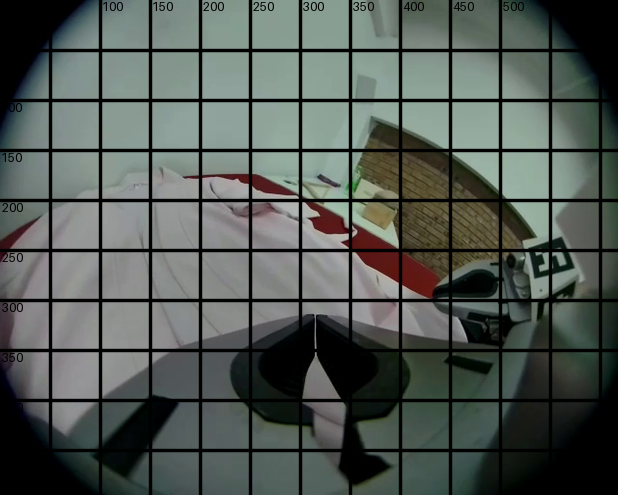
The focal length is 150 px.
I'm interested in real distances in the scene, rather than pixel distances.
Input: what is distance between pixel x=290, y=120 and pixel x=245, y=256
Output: about 680 mm
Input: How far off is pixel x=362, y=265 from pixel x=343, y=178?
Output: about 1071 mm
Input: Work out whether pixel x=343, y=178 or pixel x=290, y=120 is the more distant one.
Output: pixel x=343, y=178
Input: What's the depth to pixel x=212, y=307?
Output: about 106 mm
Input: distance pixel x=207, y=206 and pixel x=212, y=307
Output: about 197 mm
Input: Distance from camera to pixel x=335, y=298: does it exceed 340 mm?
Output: no
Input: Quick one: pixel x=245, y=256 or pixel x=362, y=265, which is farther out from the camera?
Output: pixel x=362, y=265
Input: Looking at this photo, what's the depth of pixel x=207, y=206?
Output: about 222 mm
